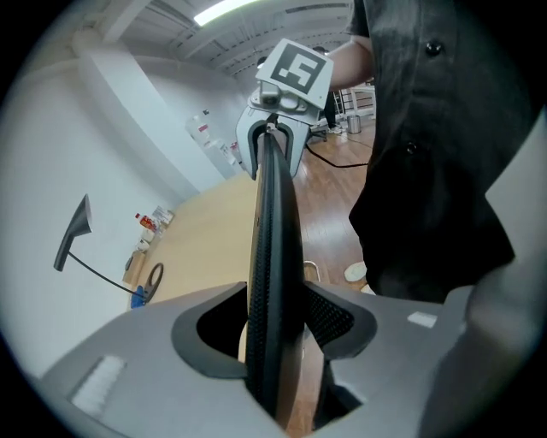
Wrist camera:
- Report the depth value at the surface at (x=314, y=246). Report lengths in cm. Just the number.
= 107.6
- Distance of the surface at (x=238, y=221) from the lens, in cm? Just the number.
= 45.2
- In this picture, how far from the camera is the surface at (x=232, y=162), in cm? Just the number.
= 189.7
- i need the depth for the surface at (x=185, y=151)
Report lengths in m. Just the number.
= 1.091
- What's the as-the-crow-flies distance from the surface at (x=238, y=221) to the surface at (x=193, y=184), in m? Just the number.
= 1.021
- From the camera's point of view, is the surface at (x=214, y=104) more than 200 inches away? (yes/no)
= no
